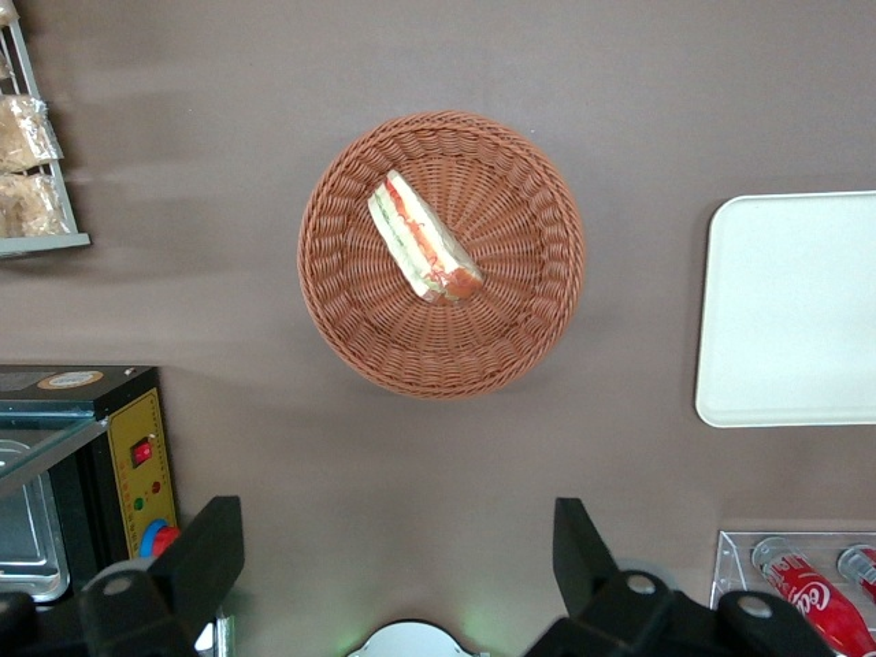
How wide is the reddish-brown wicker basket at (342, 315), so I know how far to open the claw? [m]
It's about 0.291m across.
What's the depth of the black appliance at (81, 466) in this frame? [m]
Estimated at 0.525m.
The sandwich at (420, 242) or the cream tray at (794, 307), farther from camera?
Farther: the cream tray
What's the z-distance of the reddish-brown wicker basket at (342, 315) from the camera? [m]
About 0.586m from the camera.
